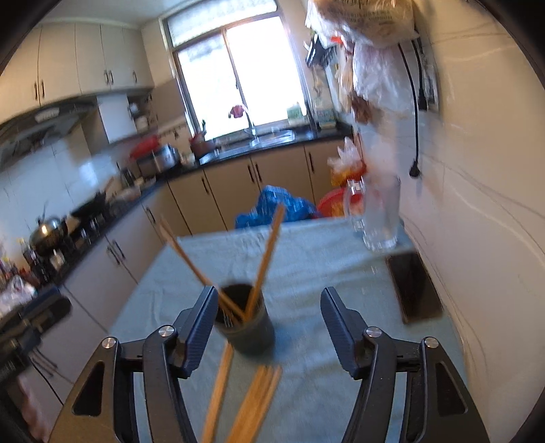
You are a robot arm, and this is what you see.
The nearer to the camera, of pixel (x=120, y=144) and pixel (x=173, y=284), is pixel (x=173, y=284).
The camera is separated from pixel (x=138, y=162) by 1.42m.
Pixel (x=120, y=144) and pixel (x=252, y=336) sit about 2.15m from each other.
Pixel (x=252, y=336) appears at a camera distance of 0.26m.
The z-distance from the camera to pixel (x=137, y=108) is 1.41m.
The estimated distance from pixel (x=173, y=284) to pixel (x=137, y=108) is 1.90m.
